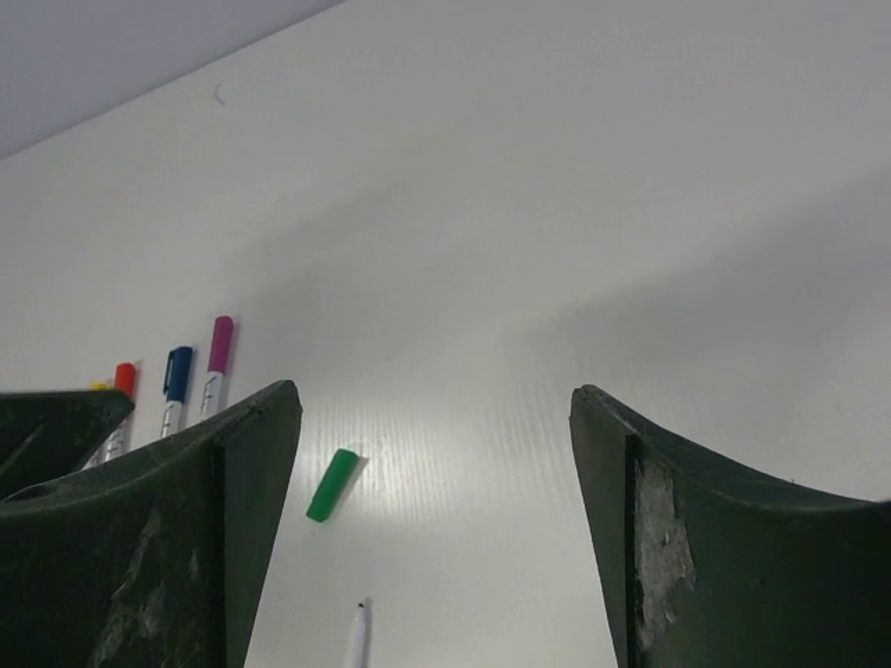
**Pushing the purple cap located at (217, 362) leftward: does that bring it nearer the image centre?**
no

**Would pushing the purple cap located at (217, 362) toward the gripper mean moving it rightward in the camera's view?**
yes

